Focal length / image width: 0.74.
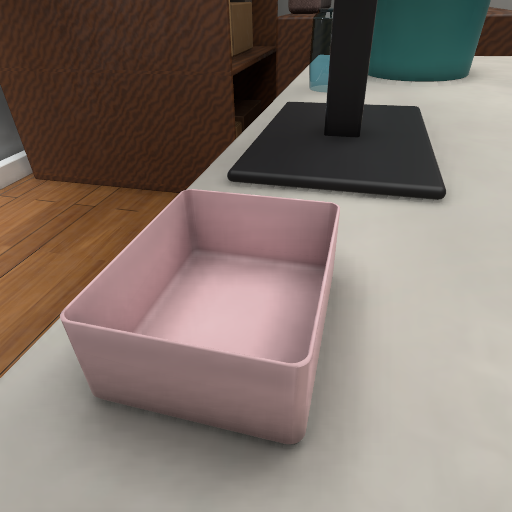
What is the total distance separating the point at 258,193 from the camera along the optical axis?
16.74 inches

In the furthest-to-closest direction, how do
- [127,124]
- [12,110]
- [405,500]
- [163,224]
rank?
1. [12,110]
2. [127,124]
3. [163,224]
4. [405,500]

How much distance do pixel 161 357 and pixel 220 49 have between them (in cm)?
182.4

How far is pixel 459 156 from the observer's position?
1.655ft

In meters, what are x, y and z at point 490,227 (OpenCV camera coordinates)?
(0.216, -0.026, 0.353)

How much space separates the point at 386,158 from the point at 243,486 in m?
0.401

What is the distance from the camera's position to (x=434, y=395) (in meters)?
0.208

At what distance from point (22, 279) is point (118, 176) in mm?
898

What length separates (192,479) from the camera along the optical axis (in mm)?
175

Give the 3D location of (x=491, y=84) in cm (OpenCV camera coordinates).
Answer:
(54.0, -39.3, 87.6)

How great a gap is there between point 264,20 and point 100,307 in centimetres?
272.8

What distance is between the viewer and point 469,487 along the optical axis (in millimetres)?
169

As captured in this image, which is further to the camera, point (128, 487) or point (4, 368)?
point (4, 368)

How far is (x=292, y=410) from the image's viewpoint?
6.62 inches

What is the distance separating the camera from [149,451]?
18.6 cm

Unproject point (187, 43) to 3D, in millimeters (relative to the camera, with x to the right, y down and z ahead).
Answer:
(-311, -963, 1734)

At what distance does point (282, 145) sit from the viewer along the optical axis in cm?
51.2

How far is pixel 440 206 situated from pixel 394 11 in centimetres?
71.3

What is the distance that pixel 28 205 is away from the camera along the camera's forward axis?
211.7 cm

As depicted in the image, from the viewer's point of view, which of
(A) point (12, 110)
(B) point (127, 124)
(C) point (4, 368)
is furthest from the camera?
(A) point (12, 110)

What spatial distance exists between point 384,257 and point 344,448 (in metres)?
0.173

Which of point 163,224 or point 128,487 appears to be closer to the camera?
point 128,487

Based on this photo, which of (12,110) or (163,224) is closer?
(163,224)
